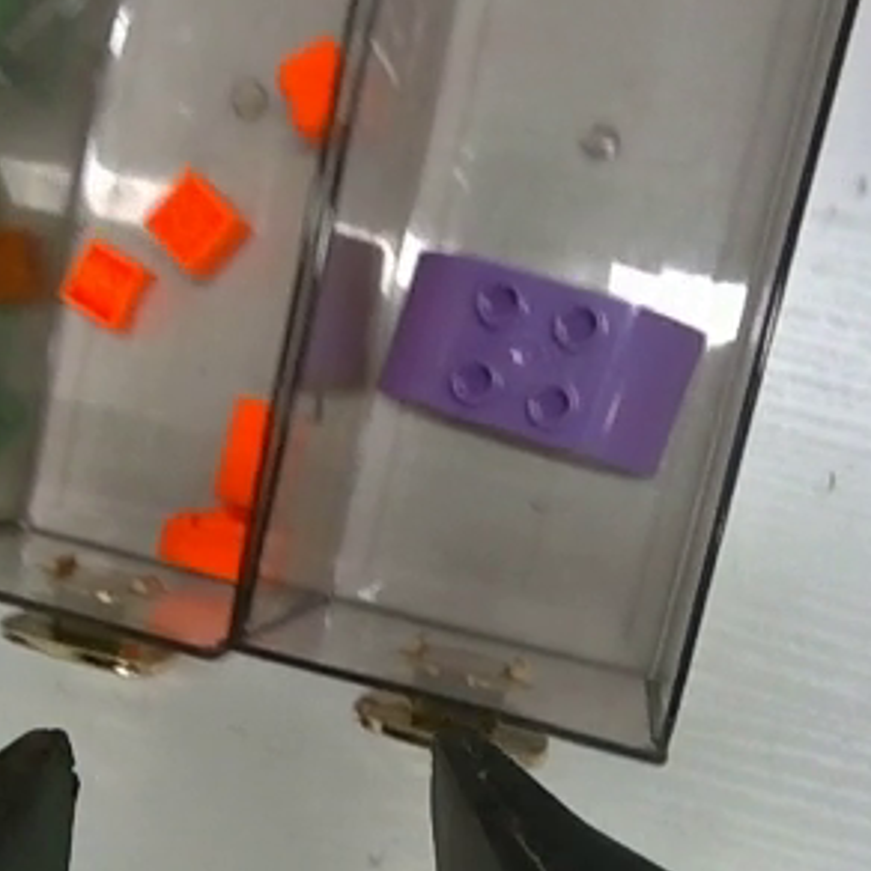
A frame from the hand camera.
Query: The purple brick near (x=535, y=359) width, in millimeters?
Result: about 32 mm
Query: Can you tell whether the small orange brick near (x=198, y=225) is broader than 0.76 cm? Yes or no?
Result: yes
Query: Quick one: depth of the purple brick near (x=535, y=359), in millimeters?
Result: about 233 mm
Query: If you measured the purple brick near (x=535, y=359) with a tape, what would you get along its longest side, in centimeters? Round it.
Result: about 6 cm
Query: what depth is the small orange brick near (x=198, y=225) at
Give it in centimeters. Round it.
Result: about 26 cm
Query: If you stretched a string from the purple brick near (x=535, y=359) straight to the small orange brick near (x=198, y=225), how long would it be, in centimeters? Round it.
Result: about 8 cm
